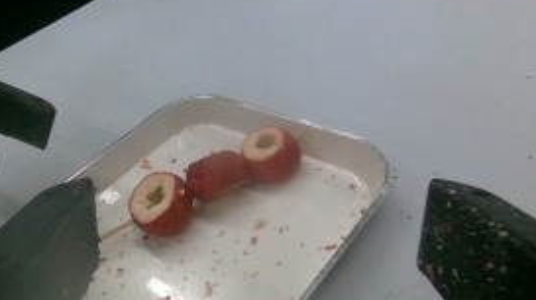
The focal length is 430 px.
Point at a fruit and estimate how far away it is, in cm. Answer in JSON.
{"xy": [160, 204], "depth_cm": 19.7}
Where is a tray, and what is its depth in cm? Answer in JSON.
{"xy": [195, 297], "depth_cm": 18.0}
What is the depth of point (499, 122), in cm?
21.6
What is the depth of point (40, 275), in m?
0.068
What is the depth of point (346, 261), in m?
0.178
